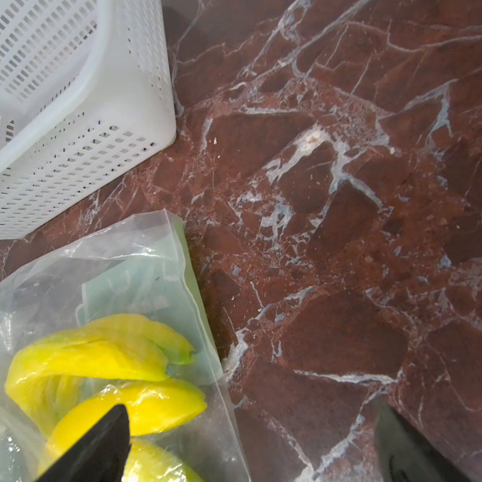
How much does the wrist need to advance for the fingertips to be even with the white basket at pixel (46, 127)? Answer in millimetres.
The white basket at pixel (46, 127) lies ahead of the gripper tips, along the gripper axis, by 127 millimetres.

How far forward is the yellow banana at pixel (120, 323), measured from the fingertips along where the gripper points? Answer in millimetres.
Counting only the direction the gripper points, the yellow banana at pixel (120, 323) is ahead of the jaw tips by 101 millimetres.

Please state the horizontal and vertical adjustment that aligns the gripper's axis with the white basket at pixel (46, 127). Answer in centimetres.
The in-plane displacement from the gripper axis to the white basket at pixel (46, 127) amounts to 12.7 centimetres to the left and 7.5 centimetres up.

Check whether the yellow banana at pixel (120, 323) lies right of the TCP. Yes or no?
no

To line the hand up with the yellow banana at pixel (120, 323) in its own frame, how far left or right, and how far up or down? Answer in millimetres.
Aligning the claw with the yellow banana at pixel (120, 323) in the gripper frame takes 95 millimetres to the left and 46 millimetres down.

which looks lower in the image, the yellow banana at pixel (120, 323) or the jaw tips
In the image, the jaw tips appear lower than the yellow banana at pixel (120, 323).

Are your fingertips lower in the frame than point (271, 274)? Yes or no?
Yes.

